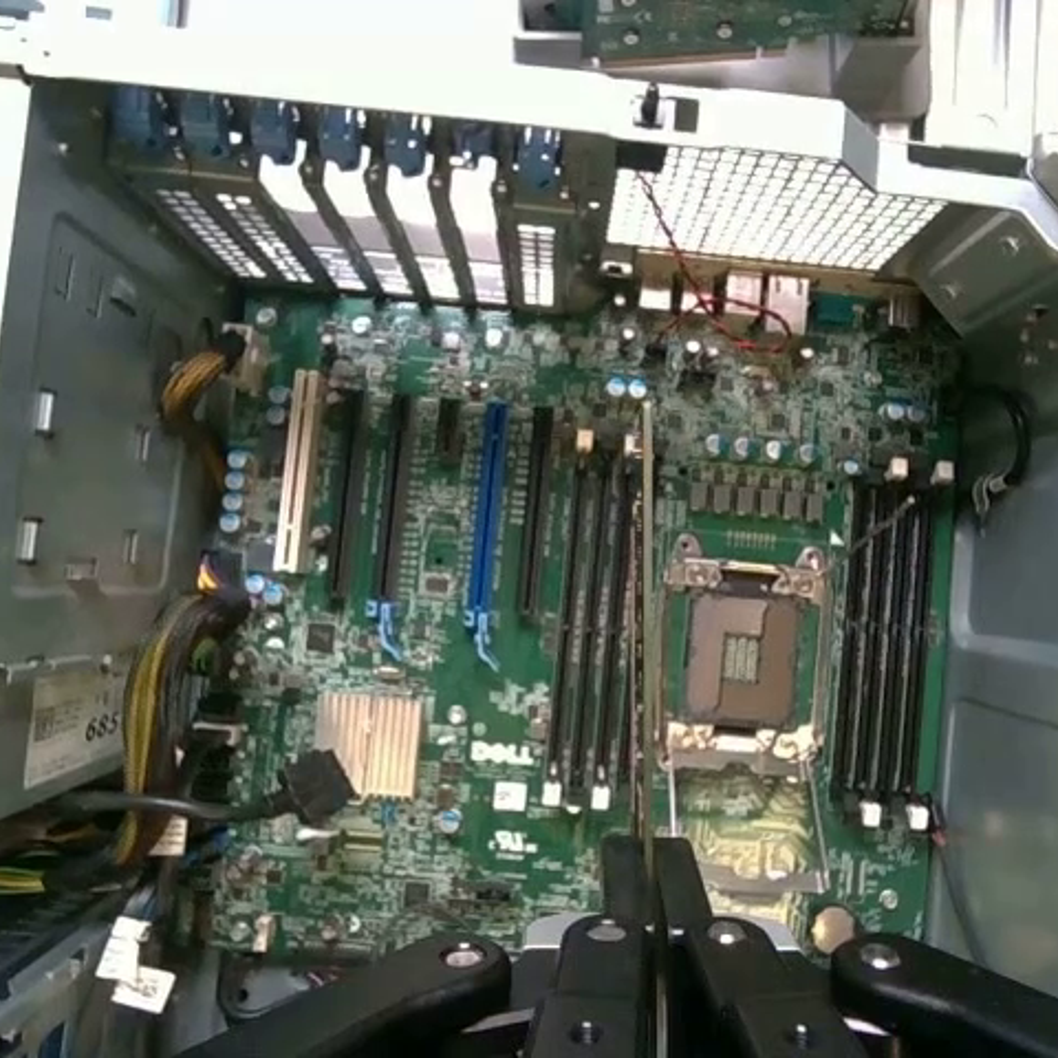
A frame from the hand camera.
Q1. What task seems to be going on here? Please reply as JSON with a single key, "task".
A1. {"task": "installing or removing a memory module on a computer motherboard with a gripper"}

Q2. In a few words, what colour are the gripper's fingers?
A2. Black.

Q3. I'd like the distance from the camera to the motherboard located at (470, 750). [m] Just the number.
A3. 0.375

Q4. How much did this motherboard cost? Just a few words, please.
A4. Can't tell from the photo.

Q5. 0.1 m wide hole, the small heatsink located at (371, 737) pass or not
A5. Yes.

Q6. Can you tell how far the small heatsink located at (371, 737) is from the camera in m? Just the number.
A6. 0.363

